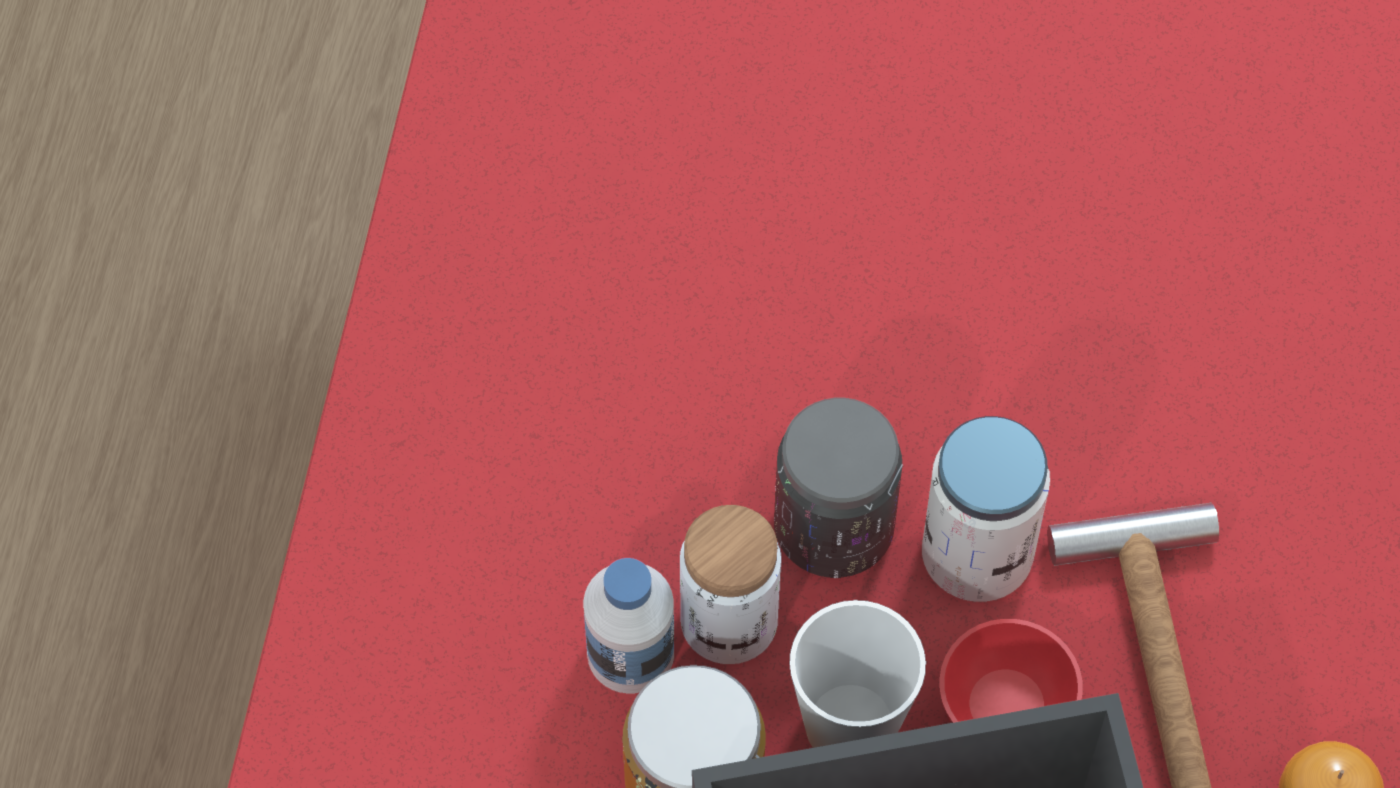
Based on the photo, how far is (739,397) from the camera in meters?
2.318

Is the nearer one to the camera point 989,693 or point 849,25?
point 989,693

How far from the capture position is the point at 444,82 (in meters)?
2.431

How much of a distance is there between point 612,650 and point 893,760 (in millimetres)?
216

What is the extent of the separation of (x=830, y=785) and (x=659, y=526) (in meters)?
0.282

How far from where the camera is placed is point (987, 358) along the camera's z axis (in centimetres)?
233.2

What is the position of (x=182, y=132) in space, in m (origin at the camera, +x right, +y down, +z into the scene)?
(-0.501, -0.253, 3.295)

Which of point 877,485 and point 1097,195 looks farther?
point 1097,195

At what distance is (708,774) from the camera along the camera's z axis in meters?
2.016

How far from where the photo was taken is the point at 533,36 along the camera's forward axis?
2.448 meters

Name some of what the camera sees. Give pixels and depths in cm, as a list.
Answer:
- cup (855, 672): 220.5 cm
- hammer (1151, 612): 222.0 cm

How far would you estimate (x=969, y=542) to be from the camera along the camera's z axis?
7.104 ft

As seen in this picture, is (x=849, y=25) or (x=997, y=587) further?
(x=849, y=25)

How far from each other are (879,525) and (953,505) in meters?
0.072

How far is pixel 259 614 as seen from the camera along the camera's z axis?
120.82 inches

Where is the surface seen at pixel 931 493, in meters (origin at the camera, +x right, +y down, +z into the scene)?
(0.148, 0.063, 2.171)

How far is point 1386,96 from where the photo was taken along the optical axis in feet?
7.960

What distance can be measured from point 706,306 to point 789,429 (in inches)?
7.92
